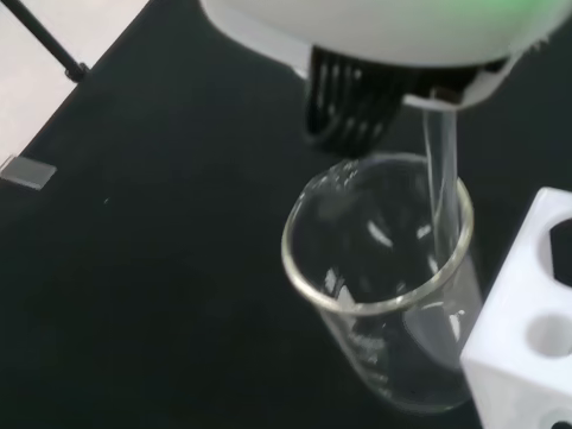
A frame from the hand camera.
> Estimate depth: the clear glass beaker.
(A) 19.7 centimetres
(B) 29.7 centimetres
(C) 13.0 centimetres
(B)
